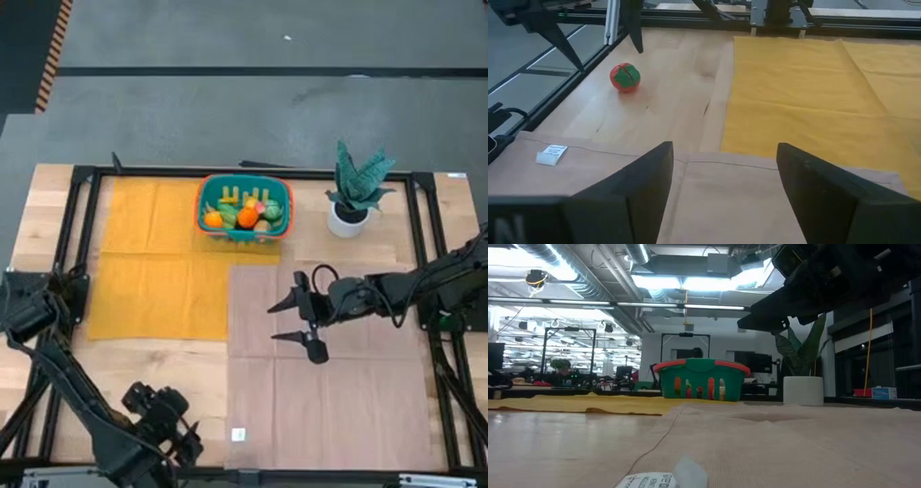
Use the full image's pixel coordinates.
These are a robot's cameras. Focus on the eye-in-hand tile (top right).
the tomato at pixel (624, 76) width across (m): 0.04
